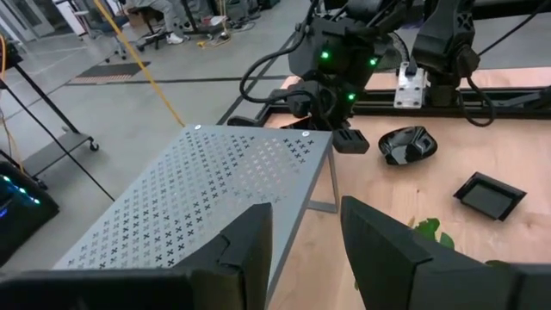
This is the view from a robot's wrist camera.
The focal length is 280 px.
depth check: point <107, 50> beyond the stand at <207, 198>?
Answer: Yes.
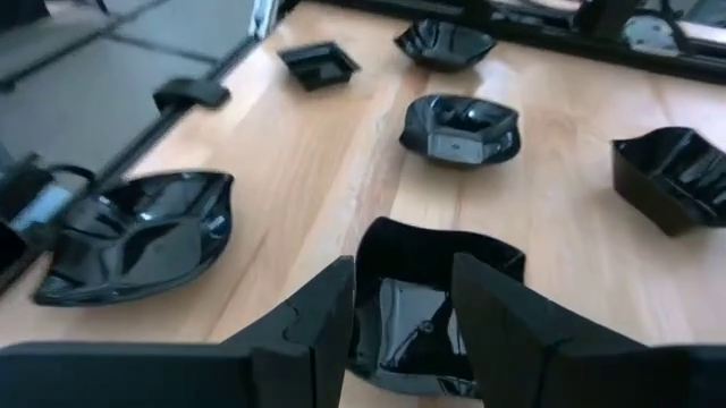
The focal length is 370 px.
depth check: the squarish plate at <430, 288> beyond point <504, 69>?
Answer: No.
